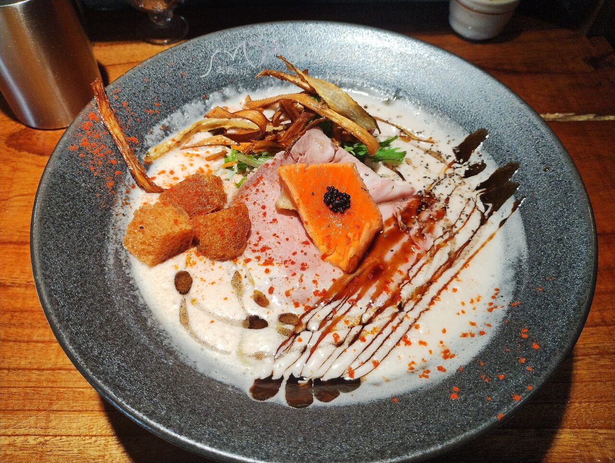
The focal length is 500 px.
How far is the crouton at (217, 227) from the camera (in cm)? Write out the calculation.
Endpoints: (191, 221), (250, 221)
True size ≈ 2.7 cm
Apparent size = 250 − 191 = 59 px
Depth = focal length × true size ÷ apparent size = 500 × 2.7 ÷ 59 = 22.9 cm
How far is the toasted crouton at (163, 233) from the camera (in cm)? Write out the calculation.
Endpoints: (124, 236), (194, 236)
True size ≈ 3.2 cm
Apparent size = 194 − 124 = 70 px
Depth = focal length × true size ÷ apparent size = 500 × 3.2 ÷ 70 = 22.9 cm
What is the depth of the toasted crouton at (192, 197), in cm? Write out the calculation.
Endpoints: (159, 199), (221, 179)
True size ≈ 3.1 cm
Apparent size = √((221 − 159)² + (199 − 179)²) = 65 px
Depth = focal length × true size ÷ apparent size = 500 × 3.1 ÷ 65 = 23.8 cm
